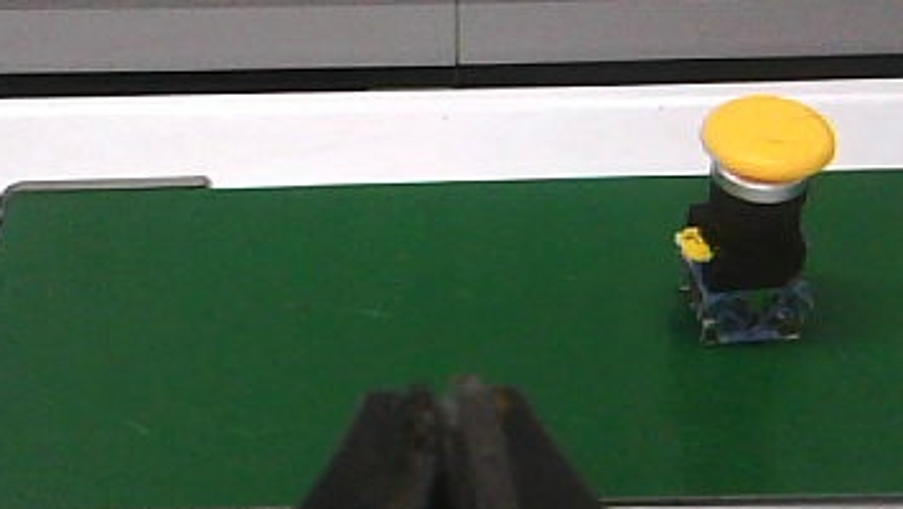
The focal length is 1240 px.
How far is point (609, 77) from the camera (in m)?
0.645
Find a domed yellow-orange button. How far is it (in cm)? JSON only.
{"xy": [766, 138], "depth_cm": 37.7}
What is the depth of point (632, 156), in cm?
59.0
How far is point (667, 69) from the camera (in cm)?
64.4
